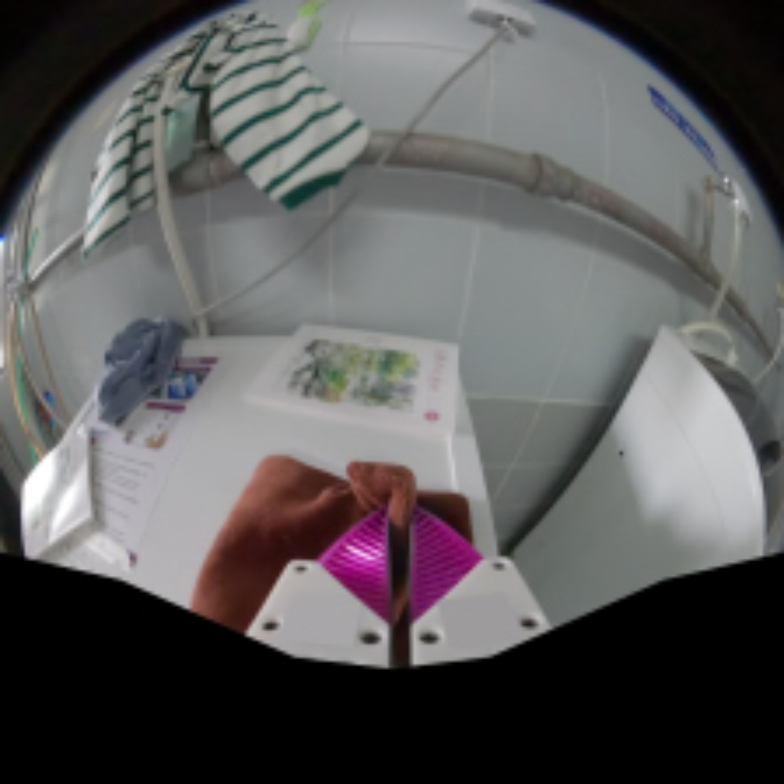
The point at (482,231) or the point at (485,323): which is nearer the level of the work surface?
It's the point at (485,323).
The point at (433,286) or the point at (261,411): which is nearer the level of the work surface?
It's the point at (261,411).
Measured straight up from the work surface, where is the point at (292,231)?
Its height is 6.2 in.
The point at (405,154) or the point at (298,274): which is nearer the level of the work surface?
It's the point at (298,274).
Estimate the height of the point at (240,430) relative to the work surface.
Its height is 0.0 in.
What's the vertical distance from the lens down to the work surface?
It's 9.0 in up.
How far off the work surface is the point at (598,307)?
Its height is 3.3 in.
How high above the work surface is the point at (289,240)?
It's 5.7 in up.
